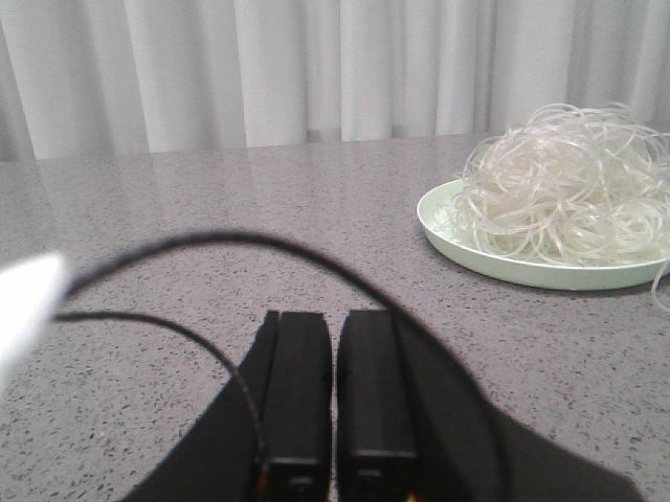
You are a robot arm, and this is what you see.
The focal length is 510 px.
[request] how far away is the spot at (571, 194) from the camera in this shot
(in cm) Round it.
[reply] Around 32 cm
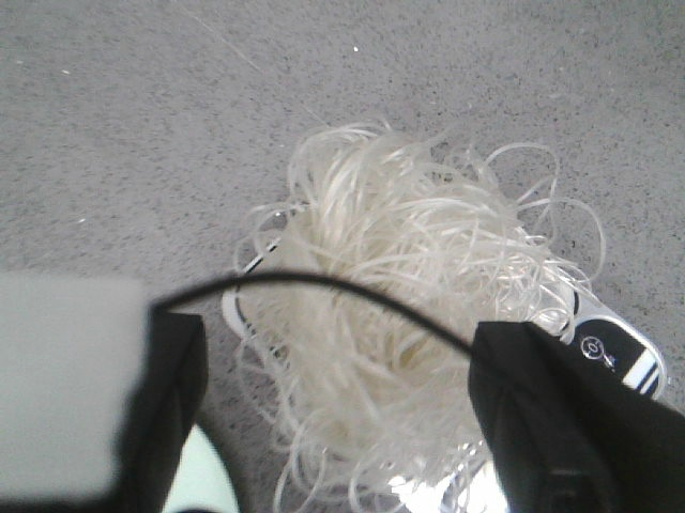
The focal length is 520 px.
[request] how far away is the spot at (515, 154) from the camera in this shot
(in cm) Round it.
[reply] Around 34 cm
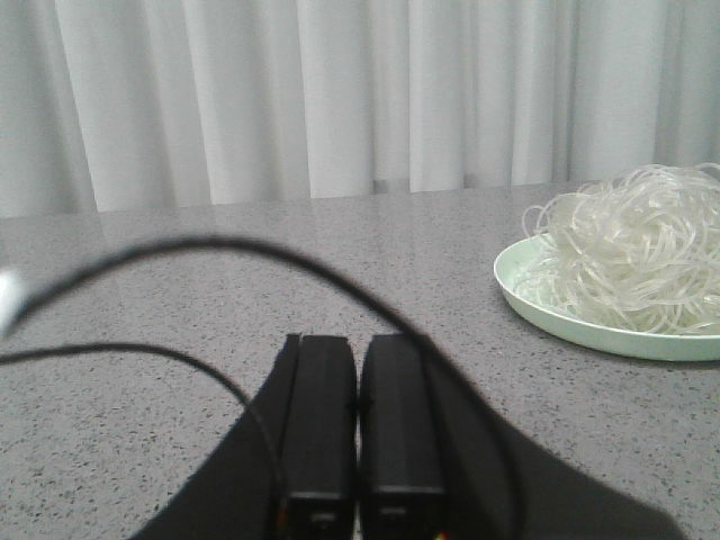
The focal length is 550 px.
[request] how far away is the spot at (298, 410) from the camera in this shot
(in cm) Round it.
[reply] Around 9 cm
